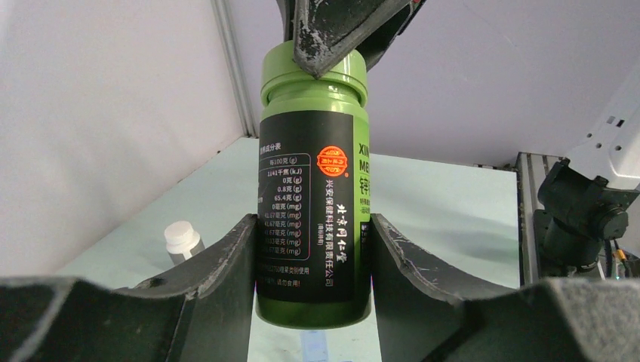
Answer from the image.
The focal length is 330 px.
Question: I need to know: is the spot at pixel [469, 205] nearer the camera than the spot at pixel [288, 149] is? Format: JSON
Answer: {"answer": false}

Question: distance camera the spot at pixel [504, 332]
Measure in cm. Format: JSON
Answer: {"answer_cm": 4.9}

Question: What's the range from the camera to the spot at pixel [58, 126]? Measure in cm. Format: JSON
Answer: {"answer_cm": 54.5}

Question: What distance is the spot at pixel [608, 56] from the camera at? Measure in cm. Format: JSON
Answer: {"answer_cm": 57.1}

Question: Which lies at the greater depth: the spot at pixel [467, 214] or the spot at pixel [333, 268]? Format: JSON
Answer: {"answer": "spot at pixel [467, 214]"}

